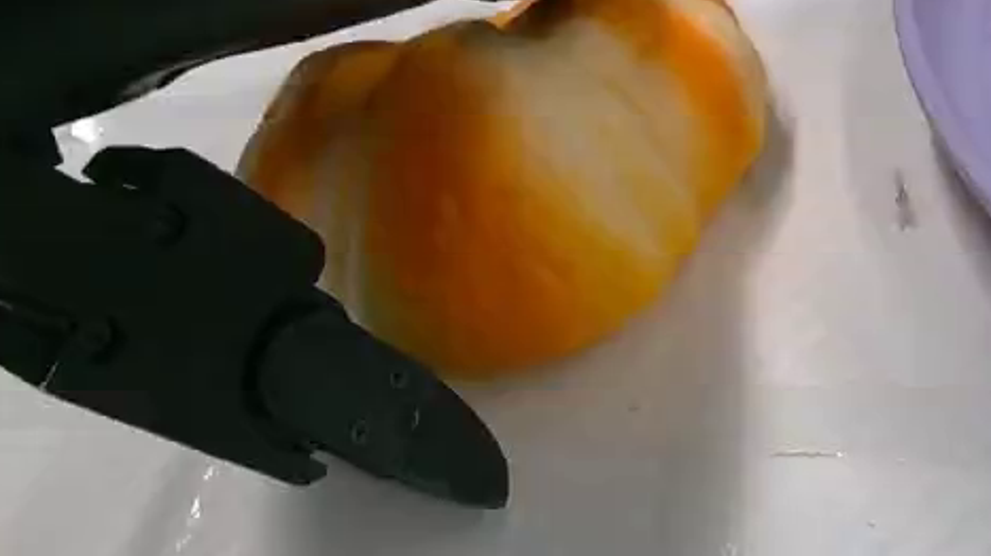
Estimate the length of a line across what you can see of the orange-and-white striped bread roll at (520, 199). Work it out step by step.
Real size ≈ 5.6 cm
Opposite edges: (476, 19), (560, 360)
Size in the image = sqrt((560 - 476)^2 + (360 - 19)^2) = 351 px
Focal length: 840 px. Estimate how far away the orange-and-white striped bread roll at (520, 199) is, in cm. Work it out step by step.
Distance from the camera = focal length * real size / size in the image = 840 * 5.6 / 351 = 13.4 cm
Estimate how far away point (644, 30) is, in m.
0.141
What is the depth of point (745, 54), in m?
0.150
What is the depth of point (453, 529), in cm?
13.5
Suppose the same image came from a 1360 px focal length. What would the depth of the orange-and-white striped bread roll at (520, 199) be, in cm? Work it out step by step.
Distance from the camera = focal length * real size / size in the image = 1360 * 5.6 / 351 = 21.7 cm
